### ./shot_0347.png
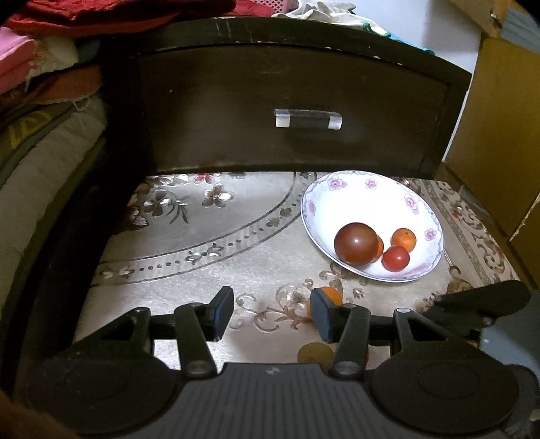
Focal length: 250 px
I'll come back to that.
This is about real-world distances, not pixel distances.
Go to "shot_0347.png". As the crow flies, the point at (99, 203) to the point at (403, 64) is 44.4cm.
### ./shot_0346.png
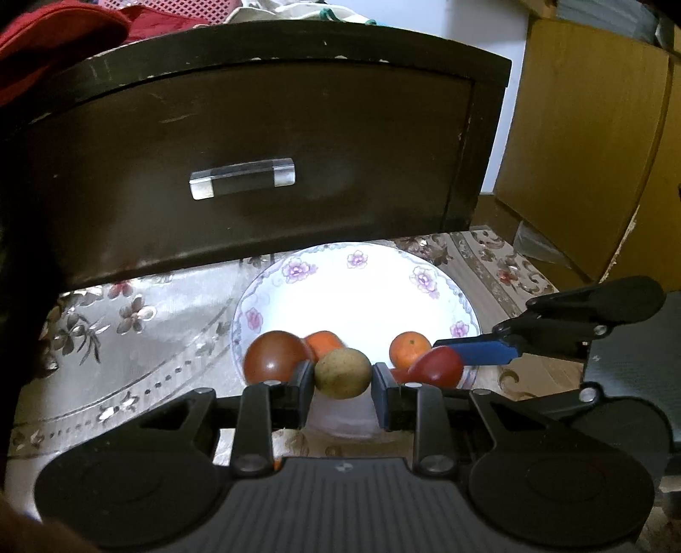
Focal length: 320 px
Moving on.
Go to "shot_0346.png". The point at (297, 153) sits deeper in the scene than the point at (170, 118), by 6.1cm.
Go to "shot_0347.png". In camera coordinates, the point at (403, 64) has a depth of 24.9cm.
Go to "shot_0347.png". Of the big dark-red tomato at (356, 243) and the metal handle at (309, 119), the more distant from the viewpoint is the metal handle.
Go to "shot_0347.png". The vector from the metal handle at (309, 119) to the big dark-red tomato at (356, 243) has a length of 18.0cm.
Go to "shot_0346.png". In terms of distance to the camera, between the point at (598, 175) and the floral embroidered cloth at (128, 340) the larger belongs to the point at (598, 175).
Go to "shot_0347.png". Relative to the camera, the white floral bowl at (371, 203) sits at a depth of 32.3cm.
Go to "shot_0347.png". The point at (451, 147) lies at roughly 76.5cm from the camera.
